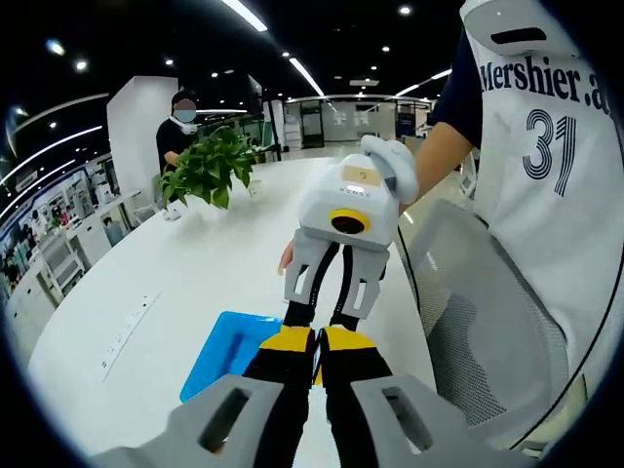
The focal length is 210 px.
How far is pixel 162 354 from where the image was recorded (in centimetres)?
24.4

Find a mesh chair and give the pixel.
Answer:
[468,293]

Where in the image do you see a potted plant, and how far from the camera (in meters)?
[211,166], 0.553 meters

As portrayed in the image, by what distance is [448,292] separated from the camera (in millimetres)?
311

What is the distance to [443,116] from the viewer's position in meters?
0.246

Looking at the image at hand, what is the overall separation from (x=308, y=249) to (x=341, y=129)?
20.176 feet

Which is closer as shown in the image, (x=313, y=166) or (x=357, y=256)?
(x=357, y=256)

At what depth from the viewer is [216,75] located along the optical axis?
9.166 feet

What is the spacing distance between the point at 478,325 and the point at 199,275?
1.900ft

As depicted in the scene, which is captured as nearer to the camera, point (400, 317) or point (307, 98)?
point (400, 317)

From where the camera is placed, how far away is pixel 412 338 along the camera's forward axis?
26.6 cm

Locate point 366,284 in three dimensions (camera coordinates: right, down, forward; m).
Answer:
(0.042, 0.041, 0.168)

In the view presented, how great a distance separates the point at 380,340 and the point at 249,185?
0.758 metres

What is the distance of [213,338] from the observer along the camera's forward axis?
0.241 metres

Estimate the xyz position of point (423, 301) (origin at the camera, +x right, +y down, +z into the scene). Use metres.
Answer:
(0.204, 0.124, 0.339)

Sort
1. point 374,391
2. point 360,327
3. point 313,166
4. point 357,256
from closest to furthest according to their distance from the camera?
point 374,391 → point 357,256 → point 360,327 → point 313,166

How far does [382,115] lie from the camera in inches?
202.70

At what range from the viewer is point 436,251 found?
365 millimetres

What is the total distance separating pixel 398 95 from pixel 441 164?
257.84 inches
